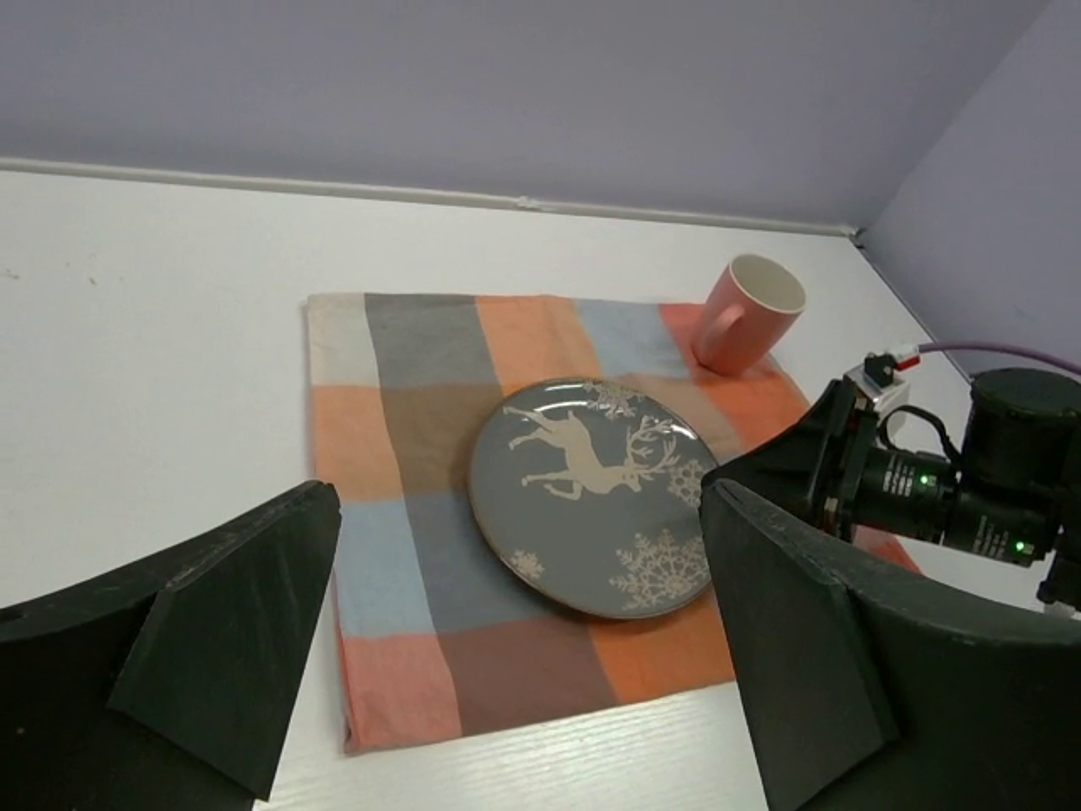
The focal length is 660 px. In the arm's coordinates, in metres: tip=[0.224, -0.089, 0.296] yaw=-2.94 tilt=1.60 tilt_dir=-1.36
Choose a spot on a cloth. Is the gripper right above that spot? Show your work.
Cloth: at (451, 649)
Where the gripper would land: (388, 778)
Error right in the picture ≈ 0.028 m
Error up in the picture ≈ 0.074 m
Picture right, in the arm's axes = (cos(yaw), sin(yaw)) = (cos(-2.94), sin(-2.94)) = (-0.980, -0.200)
Picture up, in the arm's axes = (-sin(yaw), cos(yaw)) = (0.200, -0.980)
Move = error right × picture right + error up × picture up = 0.028 × (-0.980, -0.200) + 0.074 × (0.200, -0.980) = (-0.013, -0.078) m
Target = tip + move = (0.224, -0.089) + (-0.013, -0.078) = (0.211, -0.167) m
Length of the move = √((-0.013)² + (-0.078)²) = 0.079 m
Lined up (within 0.02 m)? 0.079 ≥ 0.02, so no
